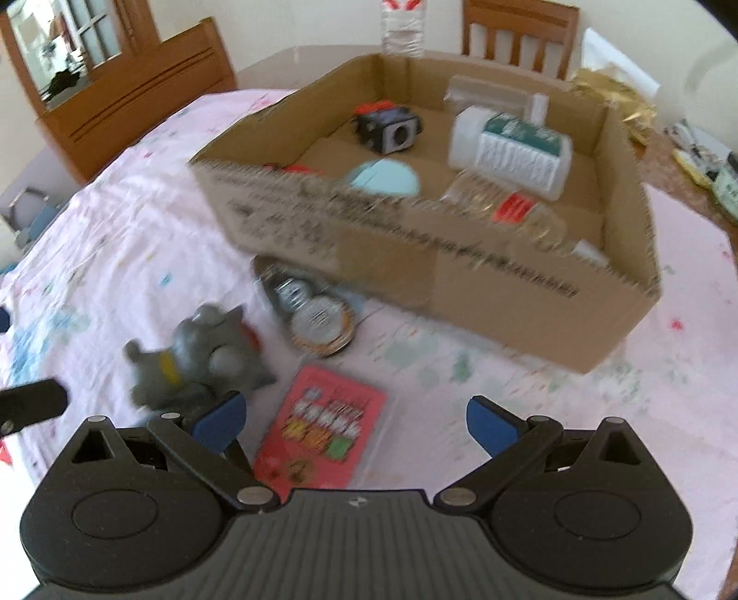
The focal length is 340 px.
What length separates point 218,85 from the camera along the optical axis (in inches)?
18.77

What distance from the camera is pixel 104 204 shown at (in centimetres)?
29.6

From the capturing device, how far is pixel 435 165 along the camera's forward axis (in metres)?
0.236

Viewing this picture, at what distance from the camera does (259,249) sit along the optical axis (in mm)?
211

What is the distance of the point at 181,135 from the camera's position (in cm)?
35.7

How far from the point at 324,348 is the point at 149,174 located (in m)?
0.314

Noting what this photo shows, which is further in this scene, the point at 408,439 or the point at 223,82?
the point at 223,82

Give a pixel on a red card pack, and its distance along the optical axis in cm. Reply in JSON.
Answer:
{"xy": [323, 429], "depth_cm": 15.2}

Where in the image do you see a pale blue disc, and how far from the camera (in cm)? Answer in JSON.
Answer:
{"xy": [385, 177], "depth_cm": 20.0}

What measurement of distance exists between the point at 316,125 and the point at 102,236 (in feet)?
0.765

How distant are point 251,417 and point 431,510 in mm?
135

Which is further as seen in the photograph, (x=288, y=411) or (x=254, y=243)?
(x=254, y=243)

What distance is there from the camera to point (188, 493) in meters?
0.052

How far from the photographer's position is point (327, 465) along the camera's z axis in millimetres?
143

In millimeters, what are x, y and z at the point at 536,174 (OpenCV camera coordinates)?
(115, -93, 188)

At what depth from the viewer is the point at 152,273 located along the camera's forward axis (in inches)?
9.04

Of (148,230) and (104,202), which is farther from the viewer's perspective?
(104,202)

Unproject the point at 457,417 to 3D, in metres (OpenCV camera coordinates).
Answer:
(0.048, 0.049, 0.159)

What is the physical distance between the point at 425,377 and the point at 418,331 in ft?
0.088
